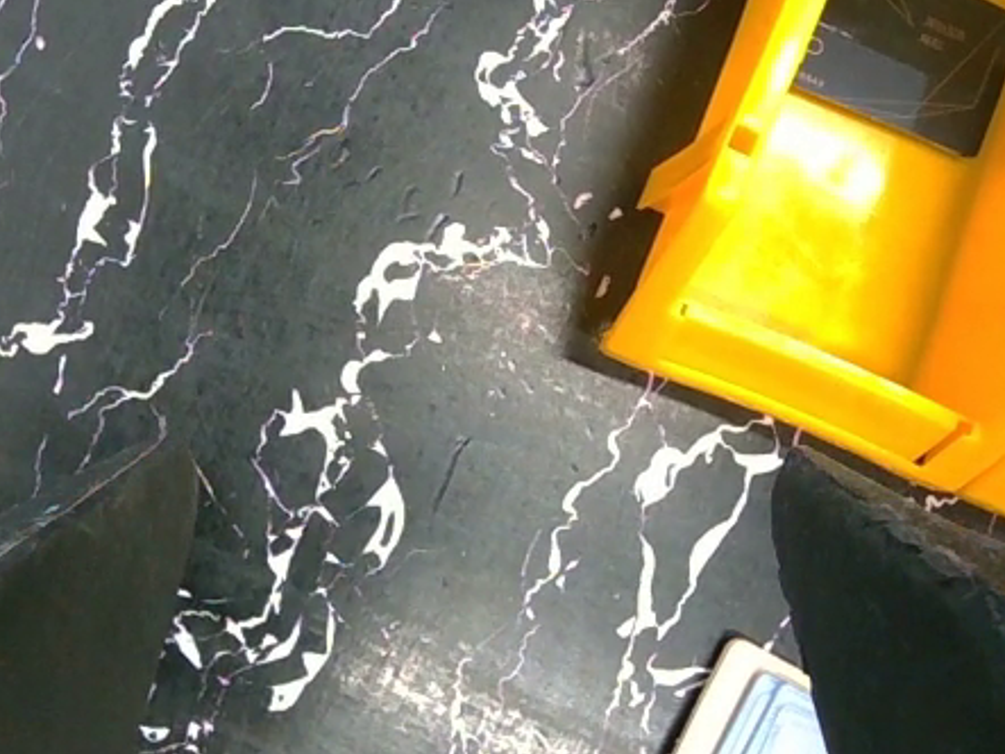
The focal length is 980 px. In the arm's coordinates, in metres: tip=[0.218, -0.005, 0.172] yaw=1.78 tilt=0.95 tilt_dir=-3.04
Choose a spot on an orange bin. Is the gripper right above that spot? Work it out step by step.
Orange bin: pixel (892, 285)
Spot straight below the gripper: (400, 440)
Offset right in the image ≈ 0.165 m
Offset up in the image ≈ 0.053 m
Image right, in the arm's axes = (cos(yaw), sin(yaw)) = (cos(1.78), sin(1.78)) = (-0.208, 0.978)
Image up, in the arm's axes = (-sin(yaw), cos(yaw)) = (-0.978, -0.208)
Move = offset right × image right + offset up × image up = 0.165 × (-0.208, 0.978) + 0.053 × (-0.978, -0.208) = (-0.086, 0.150) m
Goal = tip + move = (0.218, -0.005) + (-0.086, 0.150) = (0.132, 0.145) m
Distance to move = √((-0.086)² + 0.150²) = 0.173 m
Lined up (within 0.02 m)? 0.173 ≥ 0.02, so no
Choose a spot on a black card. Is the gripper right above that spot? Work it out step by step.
Black card: pixel (913, 46)
Spot straight below the gripper: (400, 440)
Offset right in the image ≈ 0.171 m
Offset up in the image ≈ 0.133 m
Image right, in the arm's axes = (cos(yaw), sin(yaw)) = (cos(1.78), sin(1.78)) = (-0.208, 0.978)
Image up, in the arm's axes = (-sin(yaw), cos(yaw)) = (-0.978, -0.208)
Move = offset right × image right + offset up × image up = 0.171 × (-0.208, 0.978) + 0.133 × (-0.978, -0.208) = (-0.166, 0.140) m
Goal = tip + move = (0.218, -0.005) + (-0.166, 0.140) = (0.052, 0.135) m
Distance to move = √((-0.166)² + 0.140²) = 0.217 m
Lined up (within 0.02 m)? 0.217 ≥ 0.02, so no
